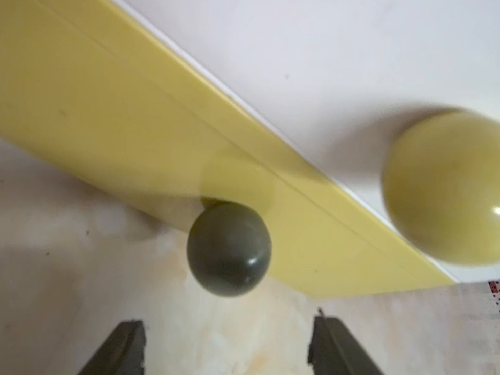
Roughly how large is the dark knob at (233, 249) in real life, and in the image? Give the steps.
Physical size ≈ 2.6 cm
Edges: (186, 244), (271, 254)
Size in pixels = sqrt((271 - 186)^2 + (254 - 244)^2) = 86 px
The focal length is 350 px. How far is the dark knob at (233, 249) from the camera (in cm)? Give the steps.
Depth = focal length * physical size / size in pixels = 350 * 2.6 / 86 = 10.6 cm
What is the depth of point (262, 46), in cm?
6.3
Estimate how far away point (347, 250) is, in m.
0.127
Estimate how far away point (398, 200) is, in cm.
6.9
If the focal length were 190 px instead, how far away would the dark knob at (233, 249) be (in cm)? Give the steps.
Depth = focal length * physical size / size in pixels = 190 * 2.6 / 86 = 5.7 cm
